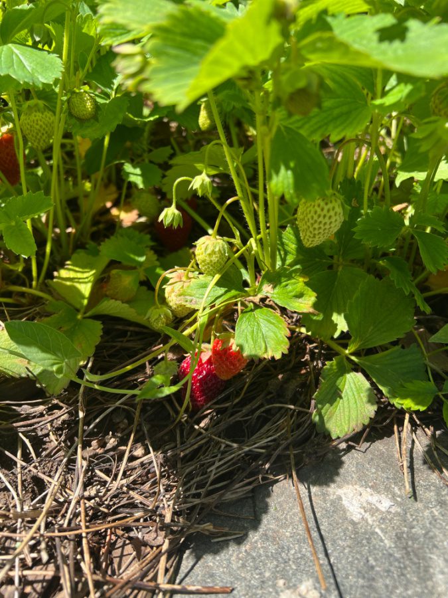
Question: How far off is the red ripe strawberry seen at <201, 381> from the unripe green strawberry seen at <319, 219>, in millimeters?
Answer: Approximately 104 millimeters.

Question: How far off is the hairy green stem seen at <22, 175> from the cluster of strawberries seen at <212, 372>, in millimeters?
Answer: Approximately 154 millimeters.

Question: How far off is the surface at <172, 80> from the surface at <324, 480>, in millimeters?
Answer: Approximately 201 millimeters.

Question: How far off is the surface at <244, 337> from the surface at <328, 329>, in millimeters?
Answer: Approximately 48 millimeters.

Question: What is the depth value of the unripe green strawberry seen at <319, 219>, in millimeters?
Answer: Approximately 377 millimeters.

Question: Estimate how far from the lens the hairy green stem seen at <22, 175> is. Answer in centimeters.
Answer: Approximately 45.2 centimeters.

